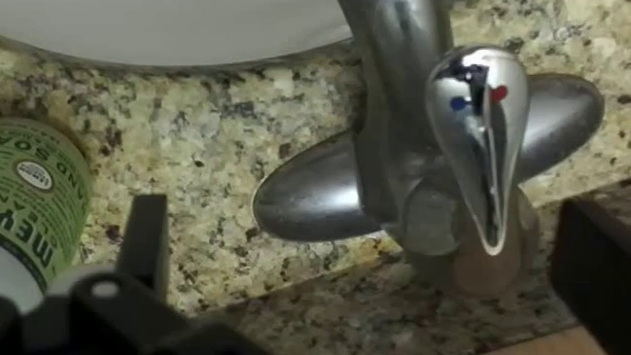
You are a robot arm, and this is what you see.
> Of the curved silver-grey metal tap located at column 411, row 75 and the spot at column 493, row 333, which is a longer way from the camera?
The spot at column 493, row 333.
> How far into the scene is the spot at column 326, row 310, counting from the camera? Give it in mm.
Approximately 324 millimetres.
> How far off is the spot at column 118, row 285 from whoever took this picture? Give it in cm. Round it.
Approximately 11 centimetres.
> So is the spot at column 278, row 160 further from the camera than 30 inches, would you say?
No.
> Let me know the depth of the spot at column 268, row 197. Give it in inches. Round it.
Approximately 13 inches.
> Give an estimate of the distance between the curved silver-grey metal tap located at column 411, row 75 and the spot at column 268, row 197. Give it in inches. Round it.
Approximately 4 inches.
